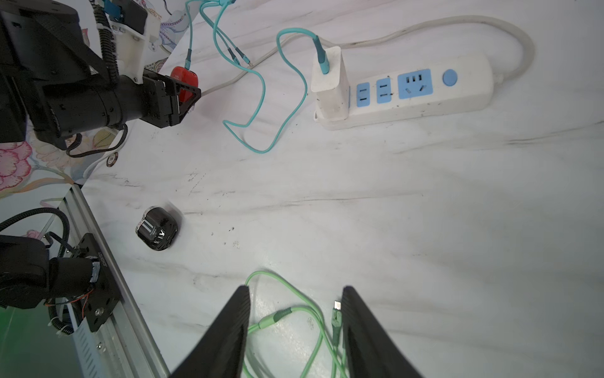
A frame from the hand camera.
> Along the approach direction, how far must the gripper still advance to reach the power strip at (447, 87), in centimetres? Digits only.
18.6
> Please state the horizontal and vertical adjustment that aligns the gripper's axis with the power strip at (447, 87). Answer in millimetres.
164 right, then 70 up
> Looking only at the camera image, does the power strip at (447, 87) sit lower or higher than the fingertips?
higher
